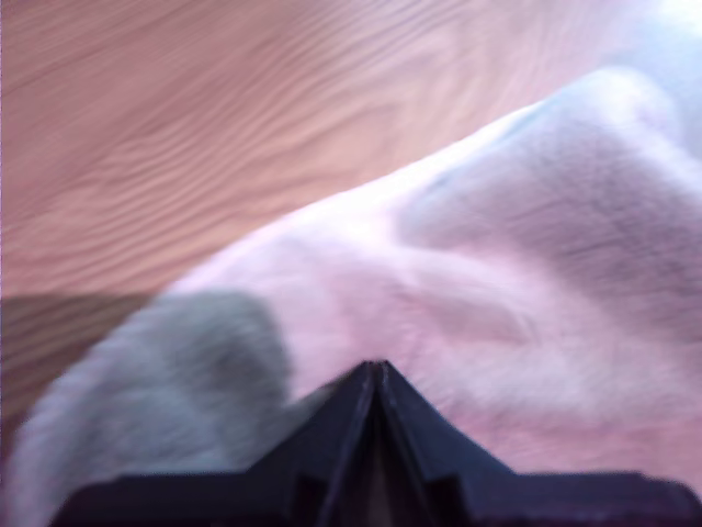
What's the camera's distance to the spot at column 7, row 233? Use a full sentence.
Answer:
Measured from the camera, the spot at column 7, row 233 is 5.4 inches away.
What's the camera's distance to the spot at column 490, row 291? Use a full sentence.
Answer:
Measured from the camera, the spot at column 490, row 291 is 5.8 inches away.
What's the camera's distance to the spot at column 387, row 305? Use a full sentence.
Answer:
Measured from the camera, the spot at column 387, row 305 is 5.5 inches away.
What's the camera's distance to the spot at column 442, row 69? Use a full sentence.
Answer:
Measured from the camera, the spot at column 442, row 69 is 7.9 inches away.
